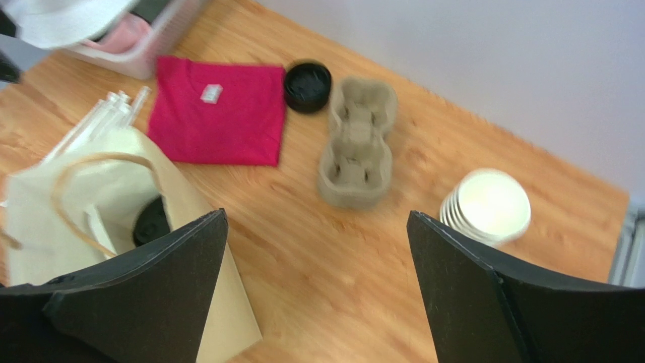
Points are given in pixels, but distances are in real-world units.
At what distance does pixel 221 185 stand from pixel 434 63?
1.469ft

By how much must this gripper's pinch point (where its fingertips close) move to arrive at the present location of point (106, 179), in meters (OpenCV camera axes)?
(-0.223, -0.018, 0.190)

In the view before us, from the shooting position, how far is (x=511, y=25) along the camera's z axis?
475 millimetres

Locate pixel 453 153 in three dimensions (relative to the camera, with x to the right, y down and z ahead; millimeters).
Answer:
(253, -50, 604)

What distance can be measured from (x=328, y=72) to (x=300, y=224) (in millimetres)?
279

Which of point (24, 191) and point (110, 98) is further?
point (110, 98)

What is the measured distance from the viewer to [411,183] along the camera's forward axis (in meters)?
0.578

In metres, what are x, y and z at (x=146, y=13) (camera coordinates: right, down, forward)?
(-0.302, -0.293, 0.567)

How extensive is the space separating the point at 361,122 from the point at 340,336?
1.059 feet

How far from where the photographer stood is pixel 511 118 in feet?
1.973

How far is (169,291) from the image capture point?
0.094 metres

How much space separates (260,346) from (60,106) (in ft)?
1.897

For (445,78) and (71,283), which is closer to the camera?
(71,283)

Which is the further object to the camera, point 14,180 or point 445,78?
point 445,78

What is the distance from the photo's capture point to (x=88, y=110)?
0.613 m

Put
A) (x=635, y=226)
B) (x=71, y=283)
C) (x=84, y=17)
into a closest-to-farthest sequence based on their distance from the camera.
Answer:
(x=71, y=283) → (x=84, y=17) → (x=635, y=226)

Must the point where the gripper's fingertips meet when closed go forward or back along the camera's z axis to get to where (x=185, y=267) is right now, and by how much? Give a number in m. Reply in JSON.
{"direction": "back", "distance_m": 0.045}

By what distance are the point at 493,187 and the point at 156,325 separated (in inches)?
16.37

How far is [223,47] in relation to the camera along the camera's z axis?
685 millimetres

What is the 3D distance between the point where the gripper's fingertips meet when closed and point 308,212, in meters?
0.403

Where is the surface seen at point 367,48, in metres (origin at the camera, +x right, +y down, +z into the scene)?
(0.101, -0.272, 0.667)

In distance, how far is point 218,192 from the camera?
0.559 metres

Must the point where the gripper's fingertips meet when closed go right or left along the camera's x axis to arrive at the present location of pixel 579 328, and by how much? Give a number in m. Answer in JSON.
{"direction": "right", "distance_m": 0.044}

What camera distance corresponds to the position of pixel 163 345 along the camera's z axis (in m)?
0.091

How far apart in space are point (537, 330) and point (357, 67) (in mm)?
669

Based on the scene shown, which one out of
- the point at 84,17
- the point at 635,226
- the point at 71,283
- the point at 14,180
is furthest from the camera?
the point at 635,226

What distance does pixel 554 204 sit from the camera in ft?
1.874
